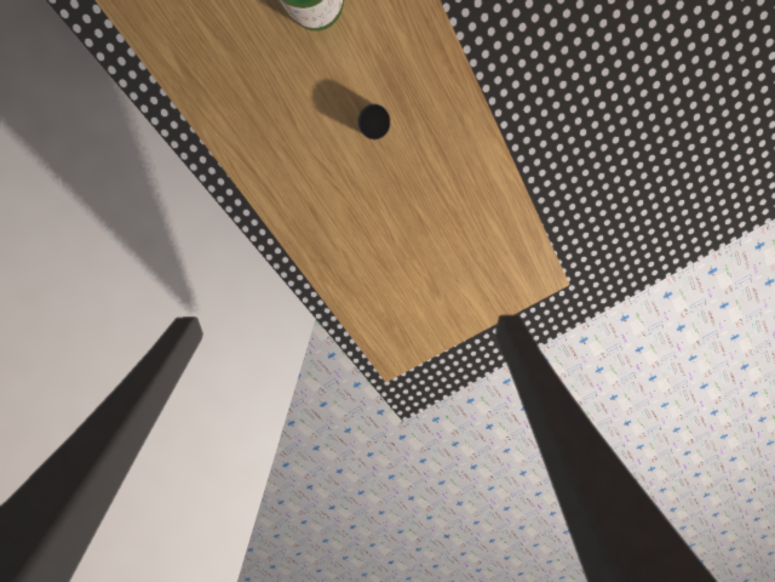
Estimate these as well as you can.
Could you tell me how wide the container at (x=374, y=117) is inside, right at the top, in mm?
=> 33
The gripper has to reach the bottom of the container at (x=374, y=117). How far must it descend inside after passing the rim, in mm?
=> 24
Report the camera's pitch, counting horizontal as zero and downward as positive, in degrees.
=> 67
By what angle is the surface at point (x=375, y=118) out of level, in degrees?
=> 0
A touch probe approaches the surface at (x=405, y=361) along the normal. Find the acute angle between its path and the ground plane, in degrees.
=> 90
